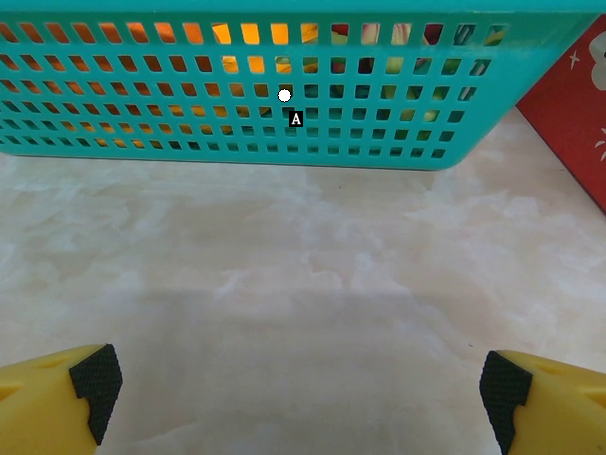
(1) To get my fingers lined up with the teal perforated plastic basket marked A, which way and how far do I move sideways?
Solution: 7 mm to the left
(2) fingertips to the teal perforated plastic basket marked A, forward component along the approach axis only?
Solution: approximately 101 mm
